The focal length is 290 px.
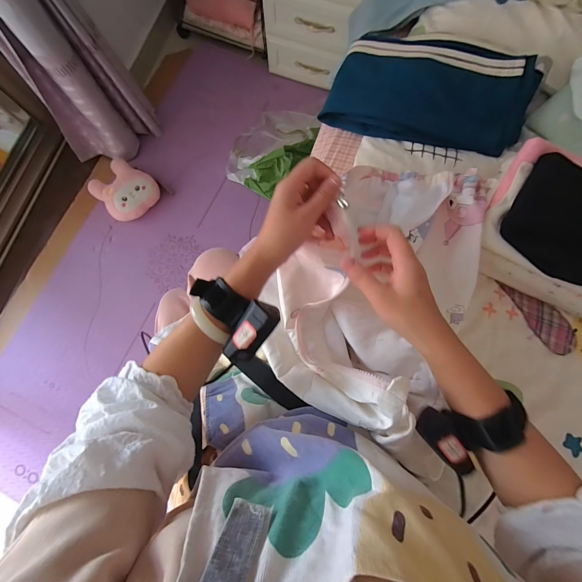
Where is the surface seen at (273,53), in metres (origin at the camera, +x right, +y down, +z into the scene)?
(-0.069, -0.918, 1.138)

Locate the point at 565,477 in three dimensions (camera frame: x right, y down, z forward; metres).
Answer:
(0.251, 0.170, 0.269)

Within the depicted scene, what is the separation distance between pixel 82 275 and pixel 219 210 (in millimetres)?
537

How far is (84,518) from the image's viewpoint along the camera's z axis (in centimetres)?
19.7

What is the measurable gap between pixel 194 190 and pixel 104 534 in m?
1.104

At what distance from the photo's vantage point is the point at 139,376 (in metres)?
0.305

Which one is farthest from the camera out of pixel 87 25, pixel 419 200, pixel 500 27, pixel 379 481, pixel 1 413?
pixel 1 413

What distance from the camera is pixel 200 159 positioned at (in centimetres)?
113.8

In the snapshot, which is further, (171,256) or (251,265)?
(171,256)

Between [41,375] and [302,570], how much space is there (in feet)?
3.883

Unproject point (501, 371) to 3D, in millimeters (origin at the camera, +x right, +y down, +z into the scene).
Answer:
(352, 134, 492)

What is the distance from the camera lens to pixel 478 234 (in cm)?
44.7

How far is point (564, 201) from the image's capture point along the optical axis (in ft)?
1.396

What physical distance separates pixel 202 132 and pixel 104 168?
0.390 m

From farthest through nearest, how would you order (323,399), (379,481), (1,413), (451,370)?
(1,413) > (323,399) > (451,370) > (379,481)

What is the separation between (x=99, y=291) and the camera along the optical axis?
3.427 ft

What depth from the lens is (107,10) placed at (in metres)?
0.967

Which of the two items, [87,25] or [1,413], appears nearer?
[87,25]

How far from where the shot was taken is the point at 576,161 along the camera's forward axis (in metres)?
0.434

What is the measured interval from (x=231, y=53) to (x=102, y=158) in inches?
26.99

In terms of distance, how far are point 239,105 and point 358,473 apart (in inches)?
52.60

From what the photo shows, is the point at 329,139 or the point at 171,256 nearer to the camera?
the point at 329,139

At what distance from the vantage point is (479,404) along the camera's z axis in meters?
0.280
